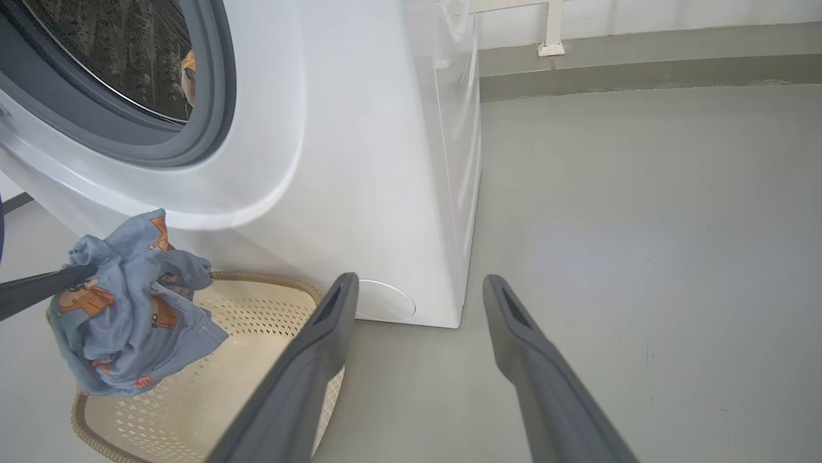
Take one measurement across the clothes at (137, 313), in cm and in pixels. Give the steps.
Real size: about 14.2 cm
Edge pixels: (107, 237), (163, 379)
Apparent size = sqrt((163 - 107)^2 + (379 - 237)^2) = 153 px
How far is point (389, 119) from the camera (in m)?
0.218
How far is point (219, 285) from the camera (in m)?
0.448
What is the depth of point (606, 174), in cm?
59.4
